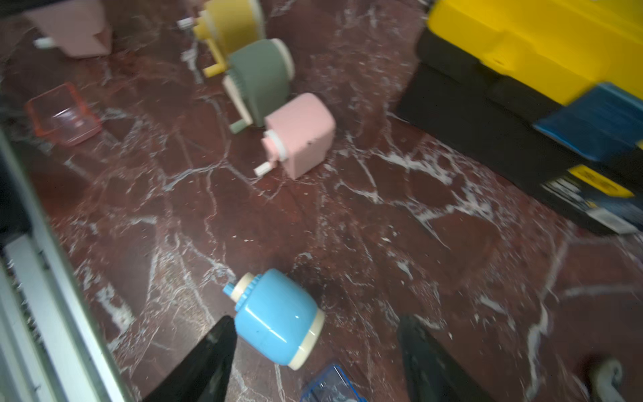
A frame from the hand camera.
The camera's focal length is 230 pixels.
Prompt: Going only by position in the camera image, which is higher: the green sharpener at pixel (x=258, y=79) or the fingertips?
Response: The green sharpener at pixel (x=258, y=79).

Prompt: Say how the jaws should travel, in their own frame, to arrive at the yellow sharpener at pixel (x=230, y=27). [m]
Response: 0.112 metres left / 0.140 metres up / 0.281 metres forward.

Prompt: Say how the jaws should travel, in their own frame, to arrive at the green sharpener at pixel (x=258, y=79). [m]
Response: 0.069 metres left / 0.085 metres up / 0.226 metres forward.

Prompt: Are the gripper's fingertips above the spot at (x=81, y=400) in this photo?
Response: Yes.

